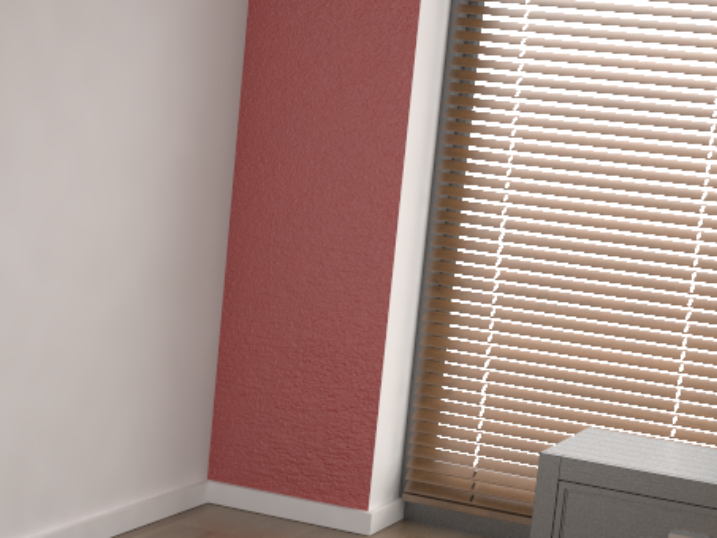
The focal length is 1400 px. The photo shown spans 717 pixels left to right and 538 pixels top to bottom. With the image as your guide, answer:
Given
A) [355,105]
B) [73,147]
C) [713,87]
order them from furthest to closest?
[355,105] → [713,87] → [73,147]

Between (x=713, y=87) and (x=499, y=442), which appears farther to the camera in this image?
(x=499, y=442)

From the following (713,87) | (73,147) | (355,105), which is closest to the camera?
(73,147)

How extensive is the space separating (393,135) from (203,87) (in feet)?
1.65

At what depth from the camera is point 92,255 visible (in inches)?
134

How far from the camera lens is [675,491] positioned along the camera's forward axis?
291 cm

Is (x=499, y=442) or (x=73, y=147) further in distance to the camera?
(x=499, y=442)

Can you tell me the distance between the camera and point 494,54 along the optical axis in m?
3.79

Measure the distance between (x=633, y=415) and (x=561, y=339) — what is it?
0.28 m

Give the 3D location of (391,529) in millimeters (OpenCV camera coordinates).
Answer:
(91, 723, 3885)

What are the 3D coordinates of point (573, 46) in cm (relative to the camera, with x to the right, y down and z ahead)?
(57, -59, 371)

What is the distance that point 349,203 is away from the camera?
3807mm

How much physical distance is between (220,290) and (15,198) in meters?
0.92

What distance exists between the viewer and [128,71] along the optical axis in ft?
11.3

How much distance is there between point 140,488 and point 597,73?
161 centimetres

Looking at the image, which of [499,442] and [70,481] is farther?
[499,442]

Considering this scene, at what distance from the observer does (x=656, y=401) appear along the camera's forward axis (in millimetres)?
3654

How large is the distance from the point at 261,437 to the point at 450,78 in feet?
3.66

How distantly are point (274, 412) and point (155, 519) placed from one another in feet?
1.42

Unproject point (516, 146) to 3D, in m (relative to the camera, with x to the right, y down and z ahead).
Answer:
(0.43, -0.33, 3.79)

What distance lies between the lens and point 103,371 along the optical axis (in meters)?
3.51

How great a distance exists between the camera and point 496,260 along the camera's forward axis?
12.6ft

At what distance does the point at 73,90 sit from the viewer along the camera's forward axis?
10.7 feet
